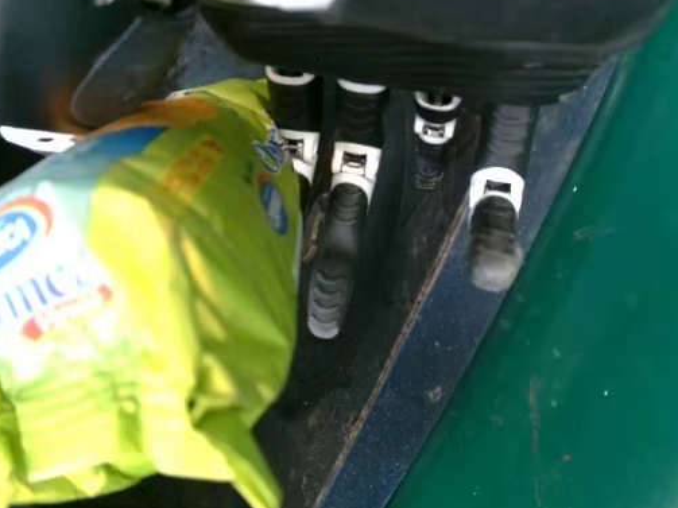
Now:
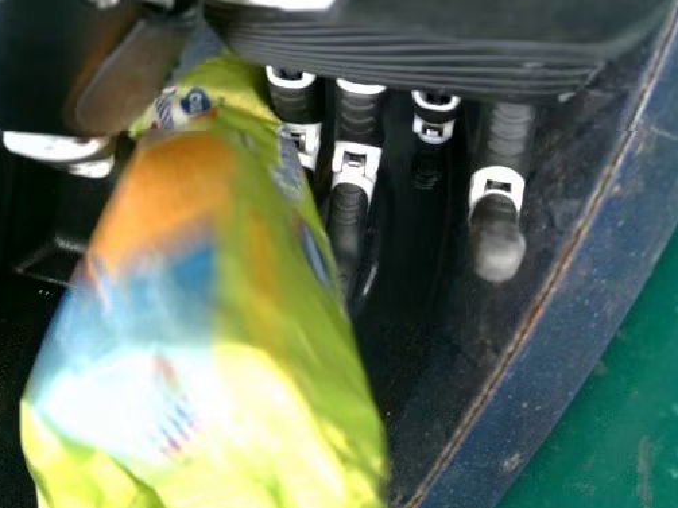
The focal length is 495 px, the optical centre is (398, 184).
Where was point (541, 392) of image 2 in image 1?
[449, 335]
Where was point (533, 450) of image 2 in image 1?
[452, 386]
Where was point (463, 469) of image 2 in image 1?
[394, 394]
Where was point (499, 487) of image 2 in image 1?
[429, 416]
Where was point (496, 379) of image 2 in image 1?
[411, 320]
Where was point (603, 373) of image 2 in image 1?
[507, 328]
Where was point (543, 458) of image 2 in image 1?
[466, 397]
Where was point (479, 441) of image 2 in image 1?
[404, 370]
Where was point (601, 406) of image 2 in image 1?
[506, 353]
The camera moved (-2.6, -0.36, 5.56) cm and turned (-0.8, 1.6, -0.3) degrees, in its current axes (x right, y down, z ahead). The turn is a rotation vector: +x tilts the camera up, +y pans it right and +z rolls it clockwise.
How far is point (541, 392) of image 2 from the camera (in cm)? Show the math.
In image 1: (449, 335)
Lens distortion: too large to triangulate
Estimated depth ≈ 12.6 cm
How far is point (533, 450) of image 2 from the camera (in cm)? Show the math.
In image 1: (452, 386)
Lens distortion: too large to triangulate
Estimated depth ≈ 13.7 cm
